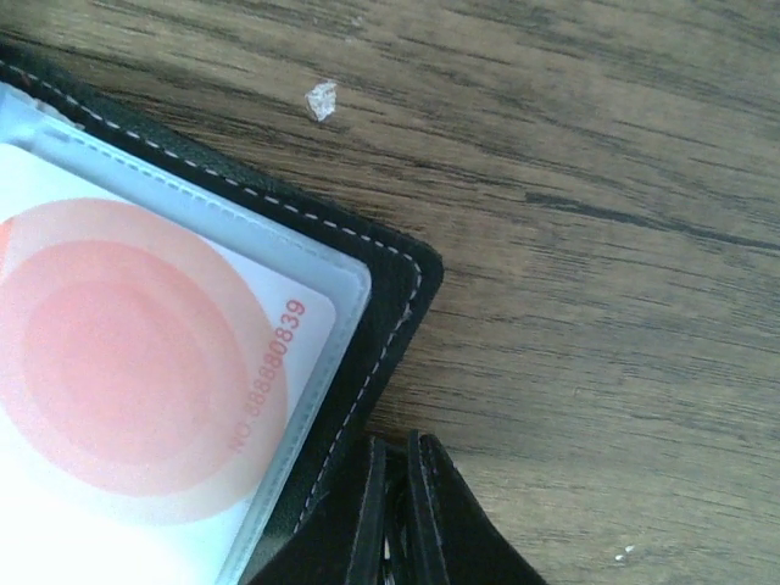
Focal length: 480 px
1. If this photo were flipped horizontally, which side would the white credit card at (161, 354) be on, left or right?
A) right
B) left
A
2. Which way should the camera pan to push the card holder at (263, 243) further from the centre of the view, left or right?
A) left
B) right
B
